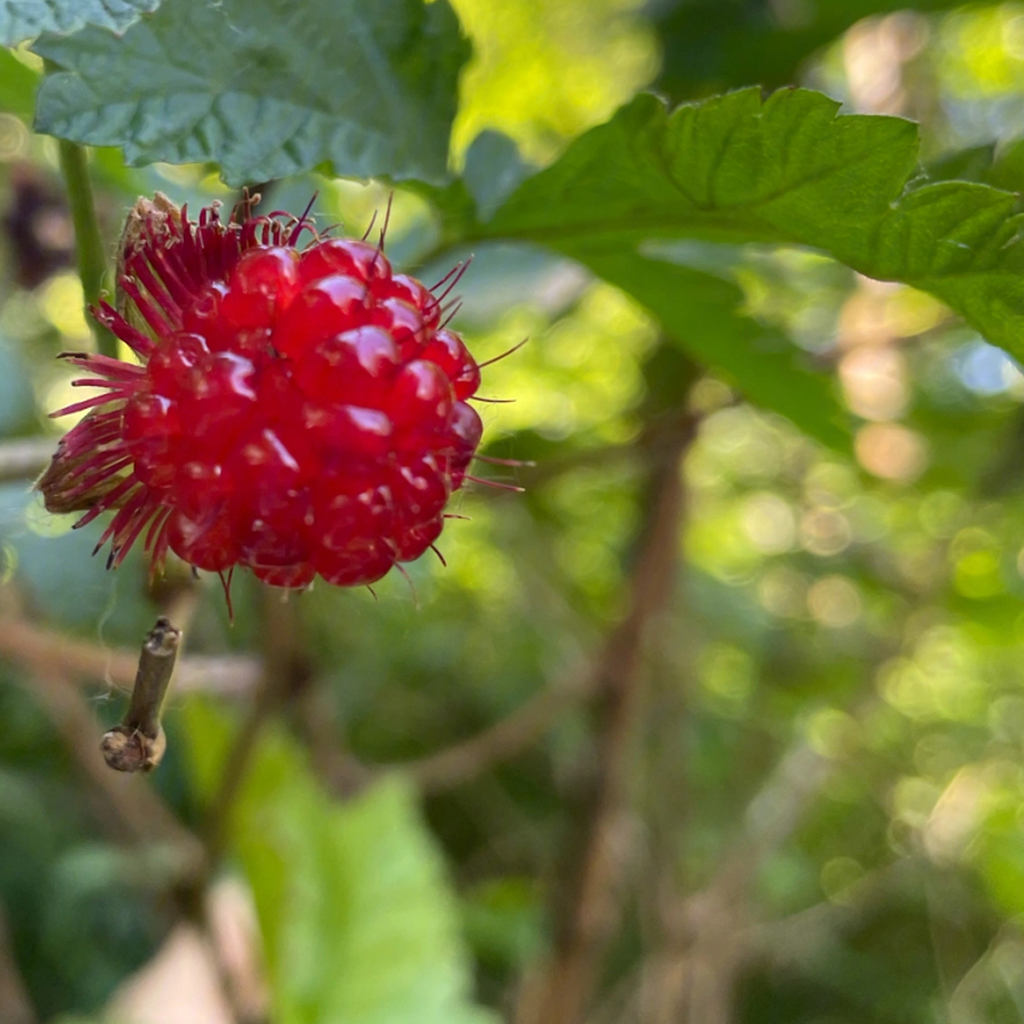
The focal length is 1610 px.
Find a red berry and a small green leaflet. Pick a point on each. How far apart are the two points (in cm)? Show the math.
Red berry: at (271, 405), depth ≈ 7.7 cm
Small green leaflet: at (275, 58), depth ≈ 9.1 cm
Difference in the image plane ≈ 2.0 cm
Depth difference = 9.1 − 7.7 = 1.4 cm
Distance = √(difference in the image plane² + depth difference²) = √(2.0² + 1.4²) = 2.4 cm
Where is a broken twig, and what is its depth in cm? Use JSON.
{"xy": [145, 707], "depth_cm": 7.6}
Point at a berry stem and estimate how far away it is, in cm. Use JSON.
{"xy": [86, 233], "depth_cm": 9.0}
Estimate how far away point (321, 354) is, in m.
0.077
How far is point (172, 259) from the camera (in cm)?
8.4
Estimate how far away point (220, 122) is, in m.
0.088
